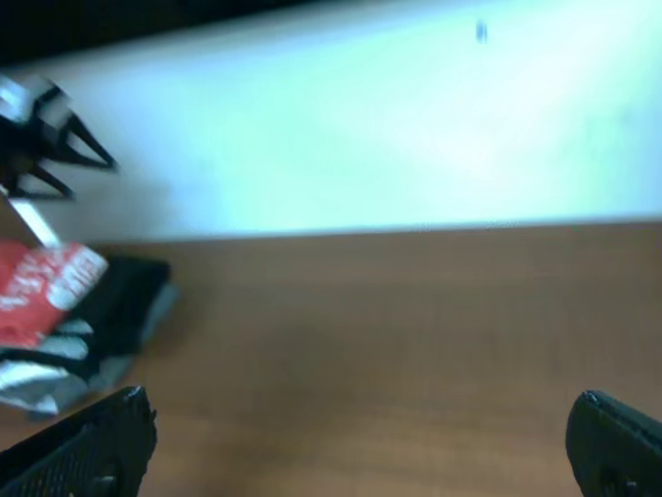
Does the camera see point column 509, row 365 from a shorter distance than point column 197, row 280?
yes
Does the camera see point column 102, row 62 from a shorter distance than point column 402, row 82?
no
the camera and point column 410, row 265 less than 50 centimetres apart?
no
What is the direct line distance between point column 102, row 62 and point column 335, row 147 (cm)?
43.4 centimetres
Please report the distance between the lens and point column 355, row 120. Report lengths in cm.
74.4 centimetres
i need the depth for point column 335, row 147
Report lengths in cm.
78.3 centimetres
